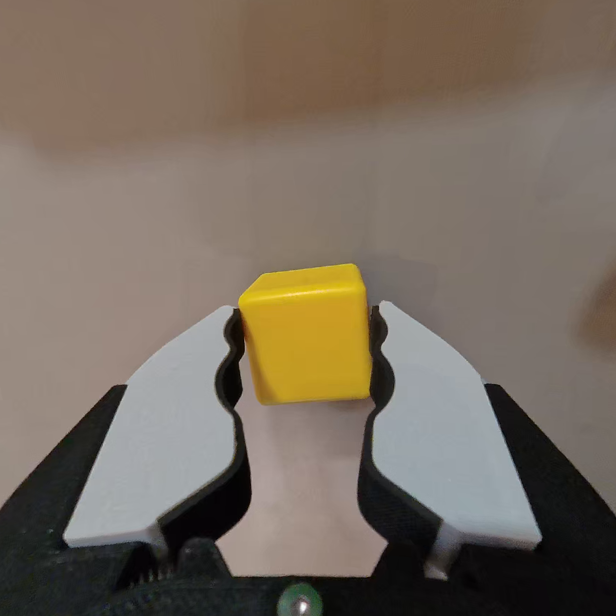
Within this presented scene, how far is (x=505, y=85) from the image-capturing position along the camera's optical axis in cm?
14.6

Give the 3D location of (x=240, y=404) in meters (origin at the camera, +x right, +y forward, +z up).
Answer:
(-0.032, 0.184, -0.047)

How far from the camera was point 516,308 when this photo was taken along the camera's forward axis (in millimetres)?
165

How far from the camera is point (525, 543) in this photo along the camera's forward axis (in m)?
0.06

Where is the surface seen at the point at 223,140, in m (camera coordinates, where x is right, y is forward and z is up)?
(-0.032, 0.155, 0.062)

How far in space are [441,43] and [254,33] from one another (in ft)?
0.21

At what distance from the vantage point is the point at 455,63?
0.14m

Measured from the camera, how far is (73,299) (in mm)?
175

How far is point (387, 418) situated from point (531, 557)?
0.03m

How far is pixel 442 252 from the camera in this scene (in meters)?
0.16

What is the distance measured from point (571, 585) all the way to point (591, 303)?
0.14 metres

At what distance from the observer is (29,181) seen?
0.534 ft

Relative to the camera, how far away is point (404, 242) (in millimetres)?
161

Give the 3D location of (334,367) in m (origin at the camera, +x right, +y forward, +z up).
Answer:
(0.009, 0.131, -0.021)

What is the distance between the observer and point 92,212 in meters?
0.17
